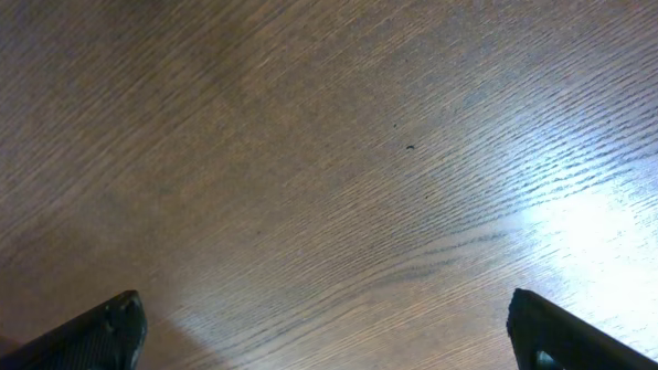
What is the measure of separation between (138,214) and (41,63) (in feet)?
0.334

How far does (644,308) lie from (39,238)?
0.413 m

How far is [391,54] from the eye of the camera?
0.187 meters

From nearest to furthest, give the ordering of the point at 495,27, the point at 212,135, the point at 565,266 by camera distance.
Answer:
the point at 495,27, the point at 212,135, the point at 565,266

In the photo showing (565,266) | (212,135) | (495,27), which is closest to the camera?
(495,27)

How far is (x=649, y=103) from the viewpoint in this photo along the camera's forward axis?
7.61 inches

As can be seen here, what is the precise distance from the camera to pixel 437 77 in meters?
0.191

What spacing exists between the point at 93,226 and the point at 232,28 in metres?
0.162

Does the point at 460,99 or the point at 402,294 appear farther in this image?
the point at 402,294

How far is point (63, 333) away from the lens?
71 mm

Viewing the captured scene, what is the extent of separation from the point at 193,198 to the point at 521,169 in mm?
198

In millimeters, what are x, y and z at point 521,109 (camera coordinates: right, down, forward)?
(105, -41, 196)

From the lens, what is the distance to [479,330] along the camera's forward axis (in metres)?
0.257

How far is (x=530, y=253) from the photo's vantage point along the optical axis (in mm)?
231

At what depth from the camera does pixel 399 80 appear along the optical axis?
192 mm

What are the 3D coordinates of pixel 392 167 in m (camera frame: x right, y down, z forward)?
(0.037, -0.010, 0.212)

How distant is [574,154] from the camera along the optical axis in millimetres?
205

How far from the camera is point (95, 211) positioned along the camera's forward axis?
0.752 feet

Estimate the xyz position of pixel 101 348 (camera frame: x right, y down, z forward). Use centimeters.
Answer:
(-5.1, 3.7, 7.9)

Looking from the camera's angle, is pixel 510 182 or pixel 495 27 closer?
pixel 495 27

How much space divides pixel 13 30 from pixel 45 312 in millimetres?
202

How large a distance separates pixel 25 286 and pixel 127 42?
0.663ft

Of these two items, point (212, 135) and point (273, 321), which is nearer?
point (212, 135)
